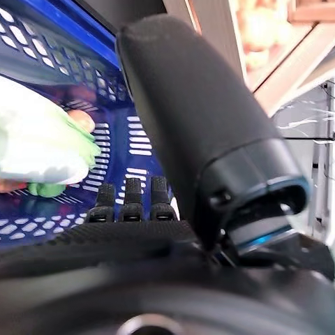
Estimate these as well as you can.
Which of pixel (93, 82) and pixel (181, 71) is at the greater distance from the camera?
Pixel (93, 82).
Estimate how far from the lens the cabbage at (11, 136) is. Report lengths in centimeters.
The depth is 34.0 centimetres.
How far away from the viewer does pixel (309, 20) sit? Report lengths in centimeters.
Maybe 49.4 centimetres.
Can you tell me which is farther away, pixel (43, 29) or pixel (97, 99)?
Probably pixel (97, 99).
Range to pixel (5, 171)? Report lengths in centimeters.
About 32.3 centimetres.
